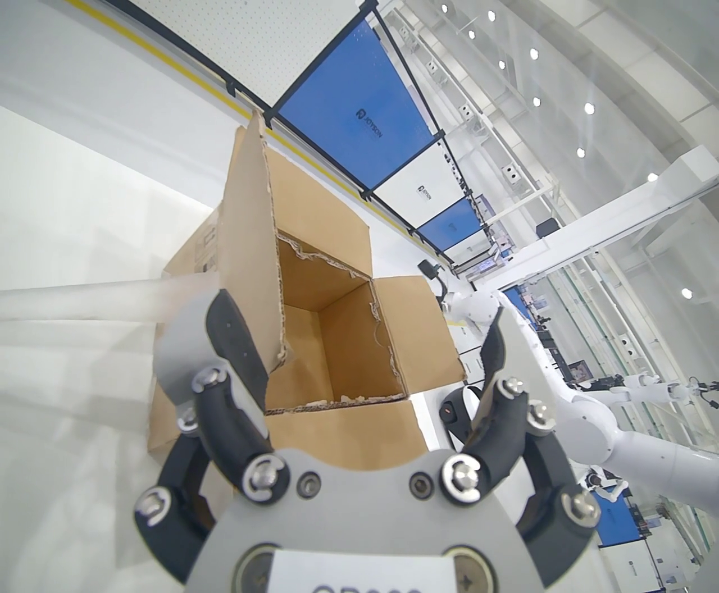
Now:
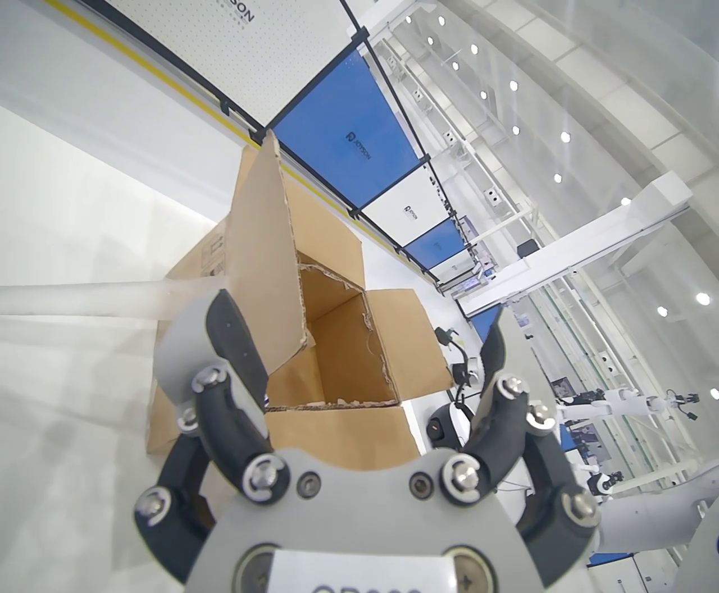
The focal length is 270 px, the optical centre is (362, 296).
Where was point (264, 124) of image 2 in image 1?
[271, 105]
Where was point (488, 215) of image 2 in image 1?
[506, 193]
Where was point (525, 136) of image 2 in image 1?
[546, 108]
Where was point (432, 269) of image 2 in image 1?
[447, 251]
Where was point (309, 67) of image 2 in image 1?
[315, 40]
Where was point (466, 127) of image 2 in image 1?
[483, 100]
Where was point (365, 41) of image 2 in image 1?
[375, 10]
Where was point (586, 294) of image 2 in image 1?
[608, 275]
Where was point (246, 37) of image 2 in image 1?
[250, 13]
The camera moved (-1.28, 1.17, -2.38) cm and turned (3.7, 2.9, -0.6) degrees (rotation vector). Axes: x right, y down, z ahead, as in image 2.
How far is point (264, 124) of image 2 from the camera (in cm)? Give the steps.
In image 1: (271, 105)
Lens distortion: small
Corrected for the turn = (271, 105) rotated by (-3.7, -2.9, 0.6) degrees = (262, 126)
Parallax in x = 262 - 264 = -2 px, too small to triangulate
Depth by eye ~ 198.0 cm
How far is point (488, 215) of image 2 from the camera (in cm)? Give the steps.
In image 1: (506, 193)
Lens distortion: small
Corrected for the turn = (506, 193) rotated by (-3.7, -2.9, 0.6) degrees = (487, 216)
Parallax in x = 487 - 488 = -1 px, too small to triangulate
Depth by eye ~ 568.8 cm
